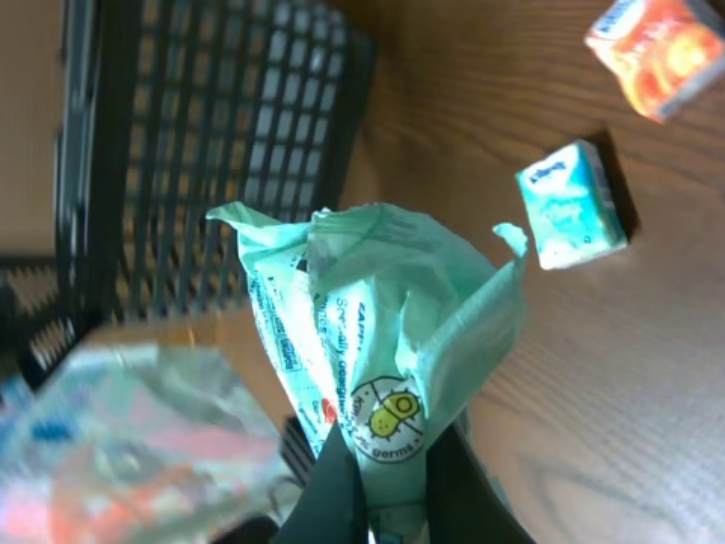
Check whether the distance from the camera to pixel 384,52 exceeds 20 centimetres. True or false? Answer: True
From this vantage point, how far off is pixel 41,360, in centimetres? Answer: Somewhere near 38.6 centimetres.
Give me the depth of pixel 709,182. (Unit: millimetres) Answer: Maybe 272 millimetres.
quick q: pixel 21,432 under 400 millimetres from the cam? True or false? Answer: False
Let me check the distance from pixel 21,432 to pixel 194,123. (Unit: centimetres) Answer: 71.2 centimetres
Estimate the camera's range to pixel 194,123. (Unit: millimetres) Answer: I'd say 450 millimetres.
